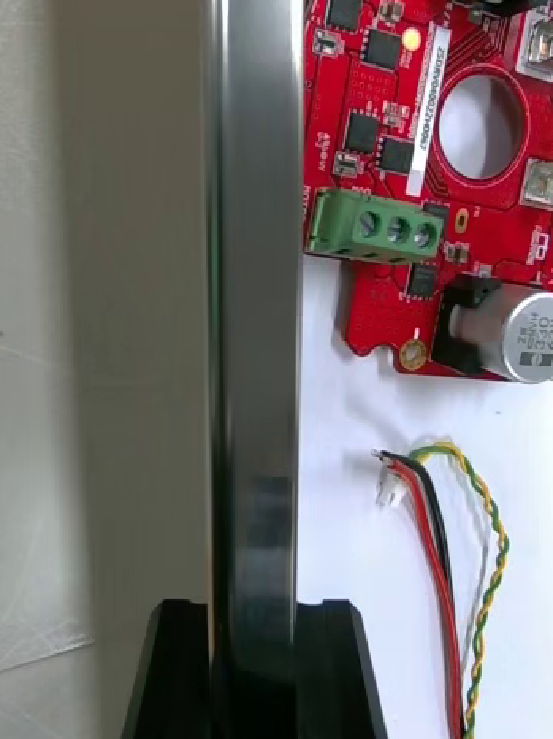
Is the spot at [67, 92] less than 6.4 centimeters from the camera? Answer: No.
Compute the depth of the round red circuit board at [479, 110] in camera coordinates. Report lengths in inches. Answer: About 5.0 inches.
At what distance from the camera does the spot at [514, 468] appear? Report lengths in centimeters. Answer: About 16.4 centimeters.
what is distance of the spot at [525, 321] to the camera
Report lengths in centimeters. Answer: About 12.1 centimeters.
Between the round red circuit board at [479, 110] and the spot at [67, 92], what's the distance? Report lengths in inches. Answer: About 3.2 inches.
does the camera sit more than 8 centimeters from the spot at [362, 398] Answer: Yes.
